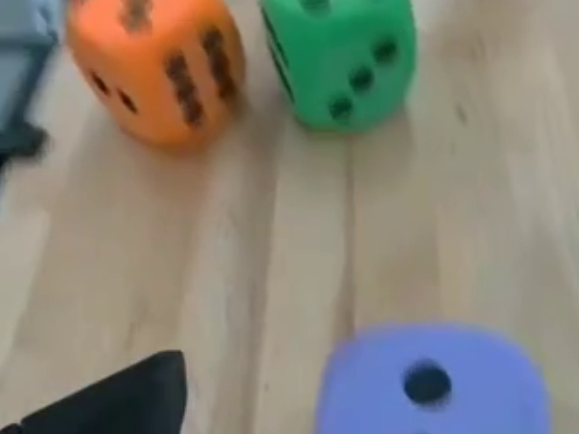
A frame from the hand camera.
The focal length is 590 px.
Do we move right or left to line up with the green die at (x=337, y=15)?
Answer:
I'd say left.
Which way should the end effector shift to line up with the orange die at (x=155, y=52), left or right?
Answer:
Easy: left.
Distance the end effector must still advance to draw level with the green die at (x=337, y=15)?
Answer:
The green die at (x=337, y=15): 24.5 cm.
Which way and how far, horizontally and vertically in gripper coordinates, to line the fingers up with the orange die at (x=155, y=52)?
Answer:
Move the gripper 11.4 cm left and 5.9 cm up.
